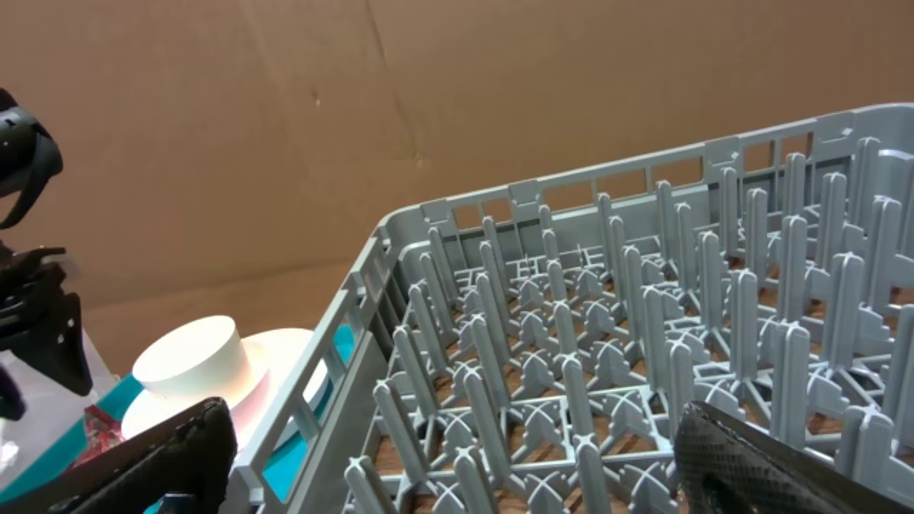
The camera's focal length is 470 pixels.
<question>Before grasping the grey dish rack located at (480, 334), should you move the gripper right?
A) Yes
B) No</question>
<answer>A</answer>
<question>How far does the hand need to go straight ahead to be even with the grey dish rack?
A) 4.7 in
B) 10.7 in
C) 16.3 in
D) 7.1 in</question>
<answer>D</answer>
